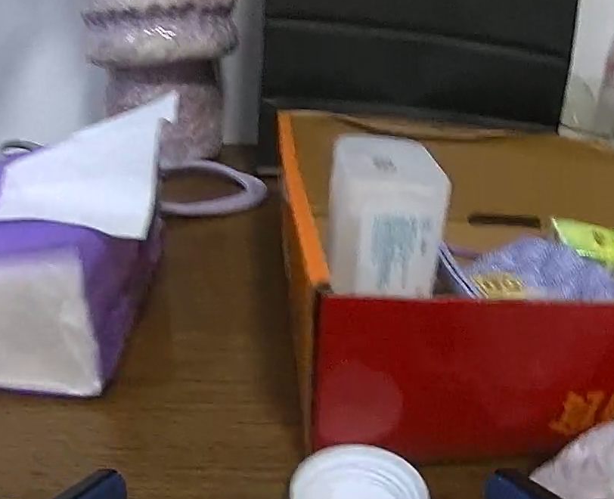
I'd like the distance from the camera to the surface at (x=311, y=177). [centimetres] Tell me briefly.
36.5 cm.
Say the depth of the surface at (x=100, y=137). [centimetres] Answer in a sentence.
I'd estimate 23.3 cm.
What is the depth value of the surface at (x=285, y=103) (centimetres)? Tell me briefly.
Approximately 43.4 cm.
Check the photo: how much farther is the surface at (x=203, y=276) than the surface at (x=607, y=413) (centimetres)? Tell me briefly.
12.2 cm.
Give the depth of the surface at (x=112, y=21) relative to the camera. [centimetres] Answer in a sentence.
It's 40.0 cm away.
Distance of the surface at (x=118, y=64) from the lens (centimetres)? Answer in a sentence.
I'd say 41.6 cm.
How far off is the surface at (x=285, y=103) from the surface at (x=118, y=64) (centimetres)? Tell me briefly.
13.7 cm
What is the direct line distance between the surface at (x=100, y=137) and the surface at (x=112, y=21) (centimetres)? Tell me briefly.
Around 22.0 cm.
